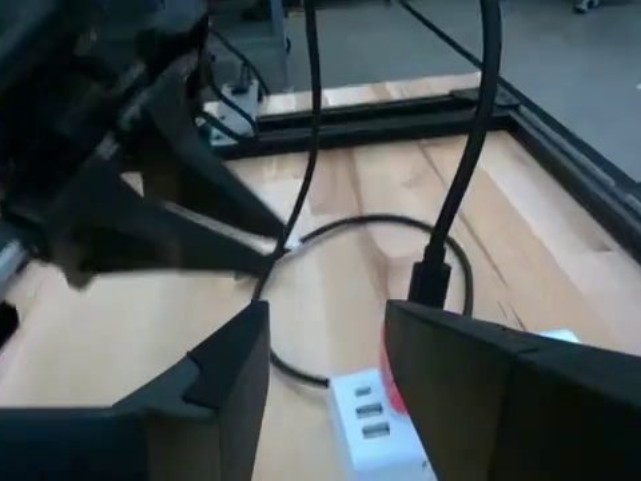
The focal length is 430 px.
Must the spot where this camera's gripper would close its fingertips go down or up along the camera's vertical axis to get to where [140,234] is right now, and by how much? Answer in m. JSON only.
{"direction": "up", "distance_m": 0.021}

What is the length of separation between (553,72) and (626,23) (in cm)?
110.7

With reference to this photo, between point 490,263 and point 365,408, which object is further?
point 490,263

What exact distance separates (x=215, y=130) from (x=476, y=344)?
46.7 cm

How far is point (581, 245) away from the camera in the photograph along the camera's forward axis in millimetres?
346

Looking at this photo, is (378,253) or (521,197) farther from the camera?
(521,197)

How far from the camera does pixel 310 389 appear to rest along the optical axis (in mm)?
258

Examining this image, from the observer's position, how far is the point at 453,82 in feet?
1.971

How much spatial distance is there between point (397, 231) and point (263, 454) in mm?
210

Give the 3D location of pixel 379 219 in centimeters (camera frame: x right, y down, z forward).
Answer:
(5.1, -1.8, 38.4)

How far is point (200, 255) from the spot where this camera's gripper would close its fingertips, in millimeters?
72

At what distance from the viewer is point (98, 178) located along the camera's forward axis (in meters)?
0.139

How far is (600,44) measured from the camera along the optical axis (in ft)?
9.439

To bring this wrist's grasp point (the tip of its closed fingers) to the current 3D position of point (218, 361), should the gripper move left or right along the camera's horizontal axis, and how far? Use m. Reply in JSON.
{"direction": "left", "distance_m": 0.018}

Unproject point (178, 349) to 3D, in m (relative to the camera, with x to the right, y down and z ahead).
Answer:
(-0.096, 0.074, 0.285)

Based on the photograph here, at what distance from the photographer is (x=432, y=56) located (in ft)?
9.616

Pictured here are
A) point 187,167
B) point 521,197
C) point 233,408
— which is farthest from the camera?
point 521,197

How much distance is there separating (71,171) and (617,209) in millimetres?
375

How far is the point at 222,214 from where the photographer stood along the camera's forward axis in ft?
0.607

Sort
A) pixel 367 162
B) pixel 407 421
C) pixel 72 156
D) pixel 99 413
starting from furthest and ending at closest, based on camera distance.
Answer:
pixel 367 162, pixel 407 421, pixel 72 156, pixel 99 413

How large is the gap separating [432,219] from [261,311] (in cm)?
30.6

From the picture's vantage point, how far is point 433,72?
2.695 m

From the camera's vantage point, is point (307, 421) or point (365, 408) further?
point (307, 421)

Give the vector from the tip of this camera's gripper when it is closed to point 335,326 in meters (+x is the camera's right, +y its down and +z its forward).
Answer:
(0.008, 0.039, 0.185)

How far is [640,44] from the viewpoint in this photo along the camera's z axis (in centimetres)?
282.0

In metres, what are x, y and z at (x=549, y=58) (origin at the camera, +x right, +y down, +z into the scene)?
(1.406, -1.126, 2.780)

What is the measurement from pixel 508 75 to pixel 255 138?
8.388 ft
